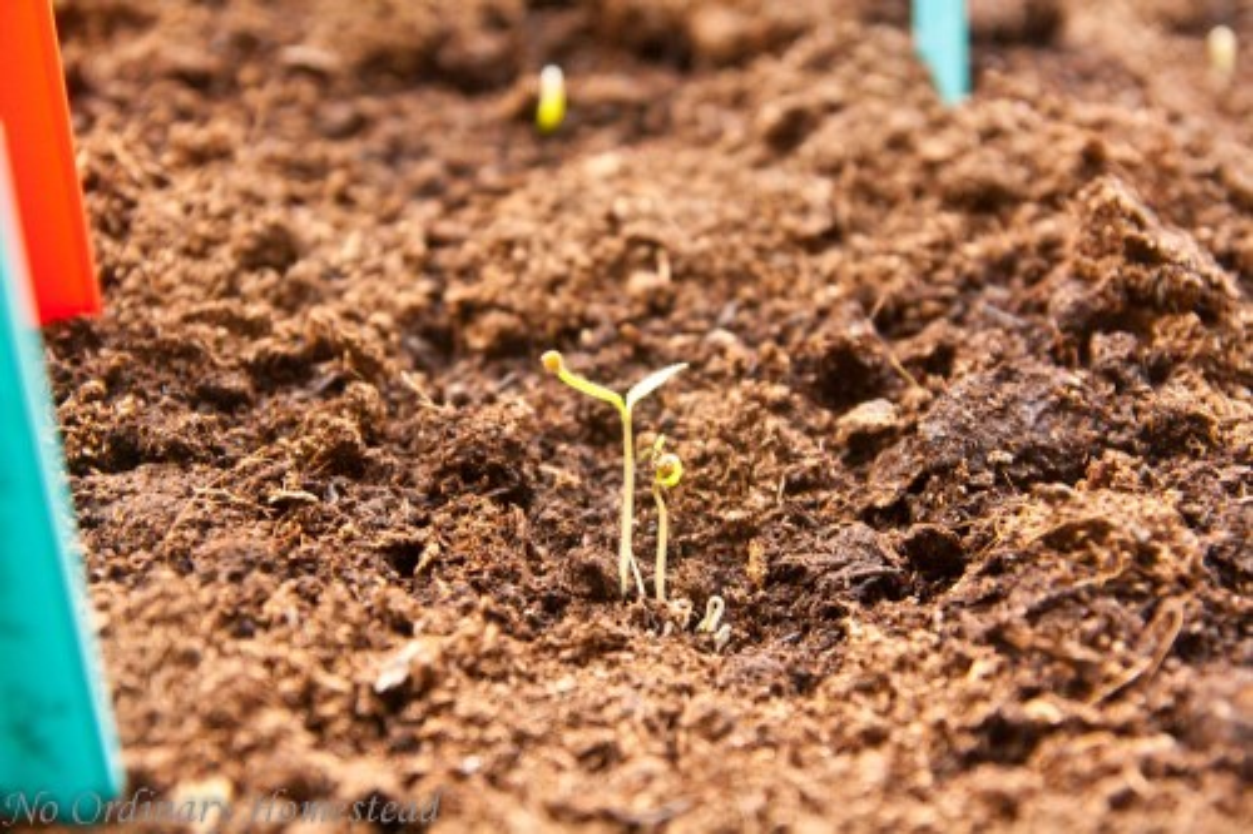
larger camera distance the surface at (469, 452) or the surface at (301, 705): The surface at (469, 452).
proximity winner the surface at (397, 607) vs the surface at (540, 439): The surface at (397, 607).
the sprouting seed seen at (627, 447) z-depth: 9.8 inches.
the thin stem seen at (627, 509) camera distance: 9.9 inches.
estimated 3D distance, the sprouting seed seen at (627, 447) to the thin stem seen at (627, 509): 0.3 inches.
